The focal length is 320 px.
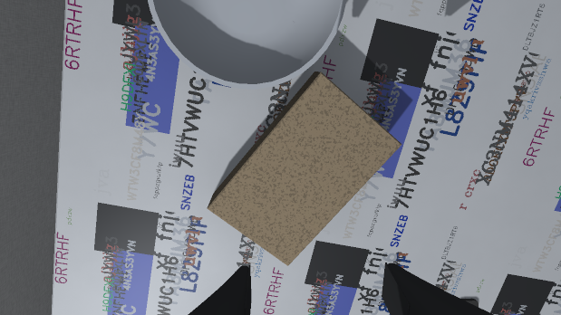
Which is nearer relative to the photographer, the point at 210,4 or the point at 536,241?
the point at 210,4

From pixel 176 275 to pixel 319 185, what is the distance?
143 millimetres

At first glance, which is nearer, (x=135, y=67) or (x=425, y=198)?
(x=135, y=67)

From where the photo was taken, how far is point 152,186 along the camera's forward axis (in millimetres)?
241

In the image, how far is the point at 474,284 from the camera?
0.909 feet

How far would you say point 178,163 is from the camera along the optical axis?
237 millimetres

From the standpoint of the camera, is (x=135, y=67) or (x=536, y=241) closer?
(x=135, y=67)

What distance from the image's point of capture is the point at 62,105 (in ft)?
0.731

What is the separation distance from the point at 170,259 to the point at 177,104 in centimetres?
12.4

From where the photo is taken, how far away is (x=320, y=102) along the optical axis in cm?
20.1

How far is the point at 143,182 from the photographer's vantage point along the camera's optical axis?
240mm

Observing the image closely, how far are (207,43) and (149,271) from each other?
18.3cm

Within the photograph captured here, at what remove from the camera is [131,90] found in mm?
222

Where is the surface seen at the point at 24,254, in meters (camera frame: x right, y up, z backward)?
(-0.605, -0.231, -0.764)

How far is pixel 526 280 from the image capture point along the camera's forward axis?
27.8 centimetres

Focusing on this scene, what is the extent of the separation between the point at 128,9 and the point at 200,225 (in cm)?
16.0

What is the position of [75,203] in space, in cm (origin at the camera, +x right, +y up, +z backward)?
(-15.4, -3.4, -24.2)

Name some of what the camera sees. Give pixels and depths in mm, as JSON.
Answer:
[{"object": "box", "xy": [303, 169], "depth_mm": 212}]
